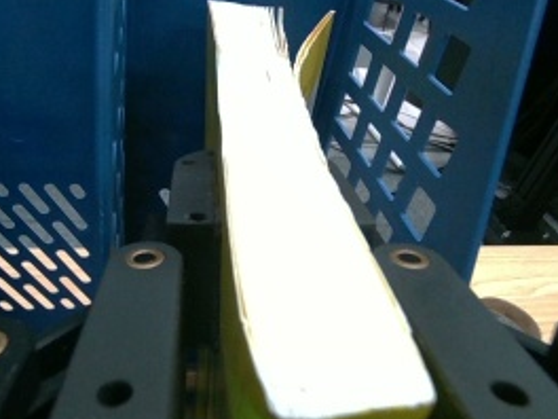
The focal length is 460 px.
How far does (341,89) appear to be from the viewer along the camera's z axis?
175 millimetres

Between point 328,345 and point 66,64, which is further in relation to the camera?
point 66,64

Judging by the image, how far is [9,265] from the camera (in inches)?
8.29

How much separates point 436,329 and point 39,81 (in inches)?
6.21

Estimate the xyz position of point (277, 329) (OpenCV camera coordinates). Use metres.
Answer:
(0.000, 0.016, 0.063)

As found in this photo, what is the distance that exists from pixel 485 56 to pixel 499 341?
0.068 m

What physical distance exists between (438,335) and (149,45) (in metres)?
0.147

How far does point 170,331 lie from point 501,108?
8.2 centimetres

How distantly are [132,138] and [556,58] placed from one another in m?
1.630

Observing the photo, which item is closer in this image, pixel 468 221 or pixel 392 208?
pixel 468 221

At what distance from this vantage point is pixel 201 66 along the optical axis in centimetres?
17.7

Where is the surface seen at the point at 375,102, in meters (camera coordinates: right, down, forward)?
(0.031, -0.035, 0.154)

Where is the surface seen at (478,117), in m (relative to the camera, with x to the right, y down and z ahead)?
(0.044, -0.021, 0.108)

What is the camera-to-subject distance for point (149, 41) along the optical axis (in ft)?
0.547

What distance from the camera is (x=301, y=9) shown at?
0.170 m

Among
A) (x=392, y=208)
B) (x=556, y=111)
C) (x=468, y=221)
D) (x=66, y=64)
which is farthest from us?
(x=556, y=111)

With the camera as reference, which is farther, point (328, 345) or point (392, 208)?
point (392, 208)

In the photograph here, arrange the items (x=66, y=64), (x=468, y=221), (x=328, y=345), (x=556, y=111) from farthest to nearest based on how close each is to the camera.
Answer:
(x=556, y=111) → (x=66, y=64) → (x=468, y=221) → (x=328, y=345)

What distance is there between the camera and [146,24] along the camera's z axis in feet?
0.534

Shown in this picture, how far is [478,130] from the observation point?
0.108 meters

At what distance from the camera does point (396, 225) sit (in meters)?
0.132

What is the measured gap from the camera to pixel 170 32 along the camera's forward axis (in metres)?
0.166
